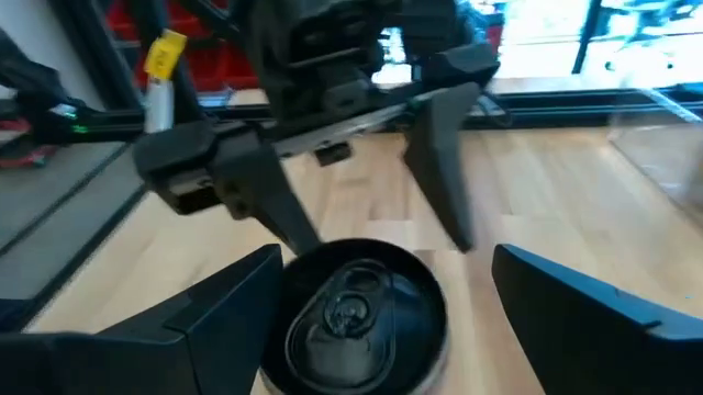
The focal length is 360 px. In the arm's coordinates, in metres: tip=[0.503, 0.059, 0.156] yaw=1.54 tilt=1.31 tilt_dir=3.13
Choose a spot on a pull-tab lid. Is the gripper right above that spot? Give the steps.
Pull-tab lid: at (354, 316)
Spot straight below the gripper: below the picture
Error right in the picture ≈ -0.015 m
Error up in the picture ≈ 0.004 m
Picture right, in the arm's axes = (cos(yaw), sin(yaw)) = (cos(1.54), sin(1.54)) = (0.031, 1.000)
Picture up, in the arm's axes = (-sin(yaw), cos(yaw)) = (-1.000, 0.031)
Move = error right × picture right + error up × picture up = -0.015 × (0.031, 1.000) + 0.004 × (-1.000, 0.031) = (-0.004, -0.015) m
Goal = tip + move = (0.503, 0.059) + (-0.004, -0.015) = (0.499, 0.044) m
Distance to move = √((-0.004)² + (-0.015)²) = 0.016 m
Lined up (within 0.02 m)? 0.016 < 0.02, so yes
